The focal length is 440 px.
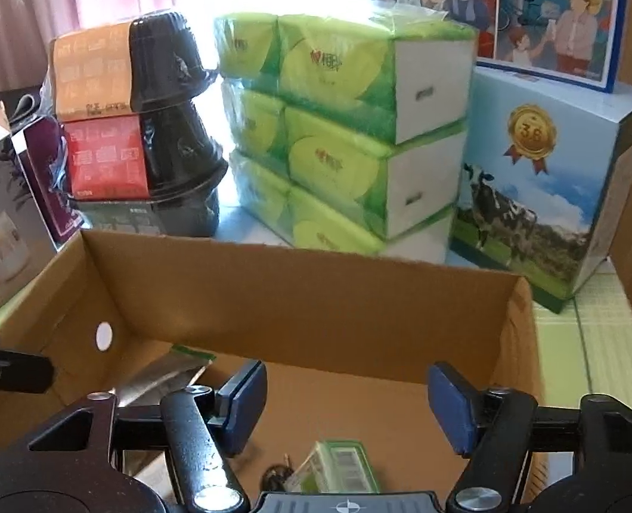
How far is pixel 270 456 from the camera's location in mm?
307

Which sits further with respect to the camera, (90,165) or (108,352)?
(90,165)

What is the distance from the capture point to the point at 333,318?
313 mm

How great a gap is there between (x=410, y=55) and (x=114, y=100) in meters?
0.278

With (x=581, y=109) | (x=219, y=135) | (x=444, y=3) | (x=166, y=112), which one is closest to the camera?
(x=581, y=109)

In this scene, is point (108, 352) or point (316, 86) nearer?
point (316, 86)

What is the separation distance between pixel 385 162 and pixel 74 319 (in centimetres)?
27.1

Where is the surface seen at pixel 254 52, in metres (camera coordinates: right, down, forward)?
(-0.059, -0.188, 0.379)

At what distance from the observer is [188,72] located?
1.293 ft

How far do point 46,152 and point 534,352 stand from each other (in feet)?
1.805

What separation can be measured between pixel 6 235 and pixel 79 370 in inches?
9.10

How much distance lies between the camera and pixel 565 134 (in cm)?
29.8

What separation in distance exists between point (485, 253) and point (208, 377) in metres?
0.290

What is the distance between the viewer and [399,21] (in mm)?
262

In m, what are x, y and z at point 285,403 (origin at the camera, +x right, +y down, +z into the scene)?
(-0.026, 0.117, 0.343)

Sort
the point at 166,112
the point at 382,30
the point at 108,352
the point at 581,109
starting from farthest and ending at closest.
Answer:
the point at 166,112, the point at 108,352, the point at 581,109, the point at 382,30

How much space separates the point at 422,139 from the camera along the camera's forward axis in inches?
12.35

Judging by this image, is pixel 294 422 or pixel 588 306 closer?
pixel 294 422

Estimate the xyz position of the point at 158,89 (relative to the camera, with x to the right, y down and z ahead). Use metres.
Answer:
(-0.149, -0.155, 0.378)

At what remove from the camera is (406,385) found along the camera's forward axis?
0.344 m

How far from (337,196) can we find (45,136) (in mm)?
376

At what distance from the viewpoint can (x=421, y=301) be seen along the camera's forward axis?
0.280 m

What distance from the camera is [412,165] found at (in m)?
0.321
